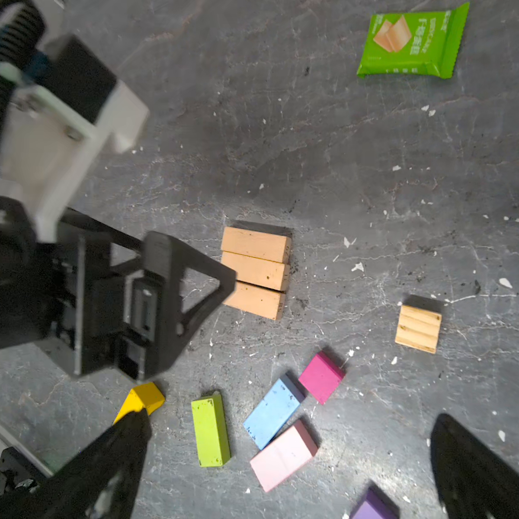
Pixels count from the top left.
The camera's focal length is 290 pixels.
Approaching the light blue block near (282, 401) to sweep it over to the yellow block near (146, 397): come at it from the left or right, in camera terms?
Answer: Right.
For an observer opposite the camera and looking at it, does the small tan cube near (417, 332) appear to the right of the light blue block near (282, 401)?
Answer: No.
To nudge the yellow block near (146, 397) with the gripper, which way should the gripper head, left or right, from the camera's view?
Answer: Left.
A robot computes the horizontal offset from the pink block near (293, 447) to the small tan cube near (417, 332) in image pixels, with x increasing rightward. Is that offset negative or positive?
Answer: Positive.
